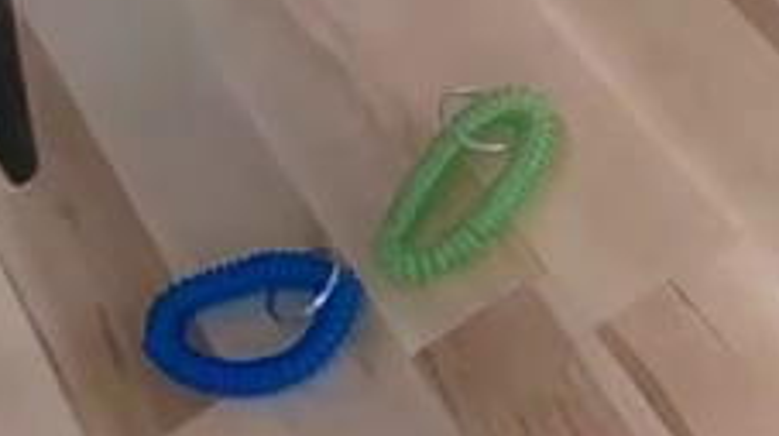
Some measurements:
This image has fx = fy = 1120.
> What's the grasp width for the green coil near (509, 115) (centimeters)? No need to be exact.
approx. 3 cm
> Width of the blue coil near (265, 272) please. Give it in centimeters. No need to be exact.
approx. 4 cm
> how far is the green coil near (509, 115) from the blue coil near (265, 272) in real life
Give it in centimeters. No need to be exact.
approx. 8 cm
